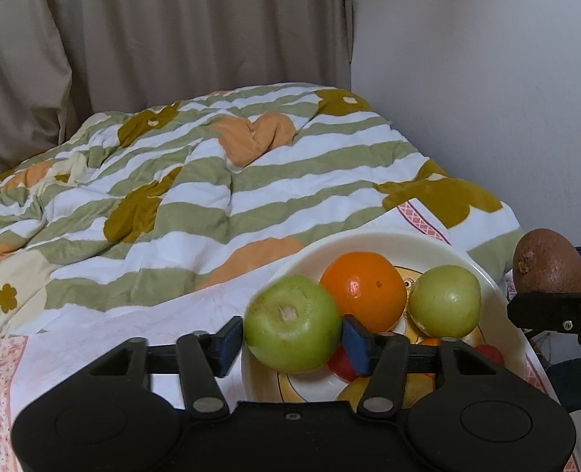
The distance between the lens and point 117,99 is 92.7 centimetres.
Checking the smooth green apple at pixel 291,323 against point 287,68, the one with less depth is the smooth green apple at pixel 291,323.
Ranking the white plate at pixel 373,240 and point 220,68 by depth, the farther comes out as point 220,68.
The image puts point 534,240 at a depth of 11.2 centimetres.
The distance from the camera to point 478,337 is 18.1 centimetres.
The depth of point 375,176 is 60.6 centimetres.
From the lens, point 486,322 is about 18.2 centimetres away.
